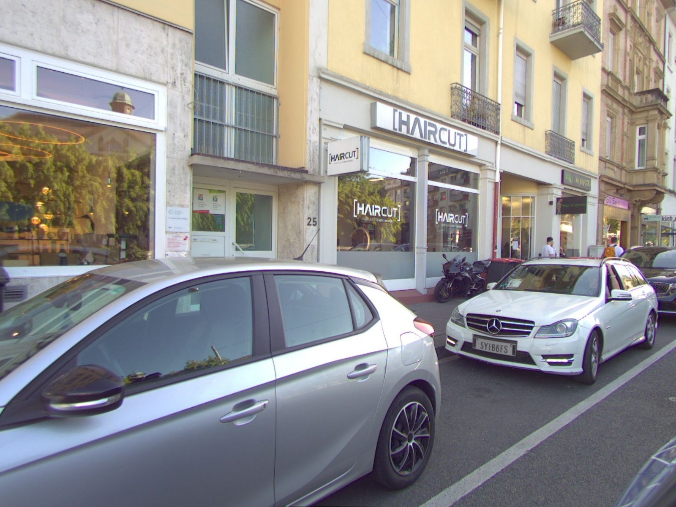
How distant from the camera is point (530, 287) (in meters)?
5.98

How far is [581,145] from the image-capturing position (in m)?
16.7

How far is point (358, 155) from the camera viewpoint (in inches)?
289

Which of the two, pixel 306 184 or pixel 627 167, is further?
pixel 627 167

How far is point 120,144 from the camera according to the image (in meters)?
7.93

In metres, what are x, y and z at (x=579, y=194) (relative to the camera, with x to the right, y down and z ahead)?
(8.52, -2.00, 15.06)

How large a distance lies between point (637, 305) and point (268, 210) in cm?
645

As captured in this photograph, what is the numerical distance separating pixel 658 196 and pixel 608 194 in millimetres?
6064

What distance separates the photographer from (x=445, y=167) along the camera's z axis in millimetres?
12817

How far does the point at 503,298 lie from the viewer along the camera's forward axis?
5.54 meters

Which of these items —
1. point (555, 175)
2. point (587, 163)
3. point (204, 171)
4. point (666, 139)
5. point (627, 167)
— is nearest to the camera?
point (204, 171)

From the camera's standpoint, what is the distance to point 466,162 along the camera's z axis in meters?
11.7

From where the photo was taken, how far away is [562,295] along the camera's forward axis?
546 cm

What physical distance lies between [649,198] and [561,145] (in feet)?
37.3

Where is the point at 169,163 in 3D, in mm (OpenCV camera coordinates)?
(-2439, -1254, 5988)

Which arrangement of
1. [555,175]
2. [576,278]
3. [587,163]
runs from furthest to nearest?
[587,163]
[555,175]
[576,278]

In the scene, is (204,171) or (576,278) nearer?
(204,171)

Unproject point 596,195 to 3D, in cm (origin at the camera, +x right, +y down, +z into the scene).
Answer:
(1098, -239, 1810)

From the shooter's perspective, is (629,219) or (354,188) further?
(629,219)

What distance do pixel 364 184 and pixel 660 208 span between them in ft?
67.8

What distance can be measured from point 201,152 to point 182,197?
690 mm

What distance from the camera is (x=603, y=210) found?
61.0ft

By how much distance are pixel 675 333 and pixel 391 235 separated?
963 centimetres
